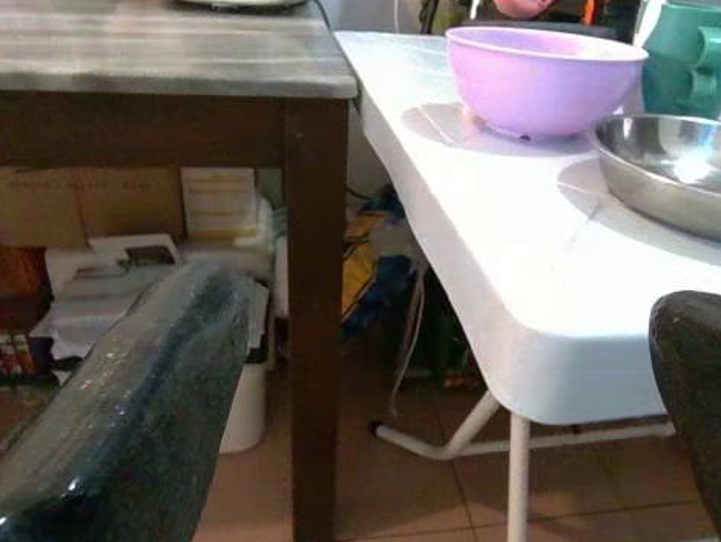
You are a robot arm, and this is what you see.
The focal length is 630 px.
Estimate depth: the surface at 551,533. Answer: 98.6 centimetres
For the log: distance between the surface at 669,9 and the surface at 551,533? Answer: 83.2 centimetres
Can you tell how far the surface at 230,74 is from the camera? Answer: 56.6 centimetres
